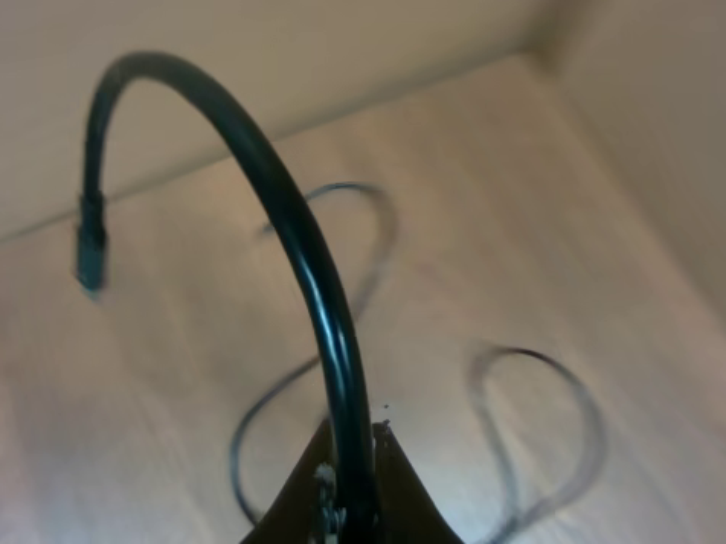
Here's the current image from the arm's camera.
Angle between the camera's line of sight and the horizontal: 68 degrees
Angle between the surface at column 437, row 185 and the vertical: 90 degrees
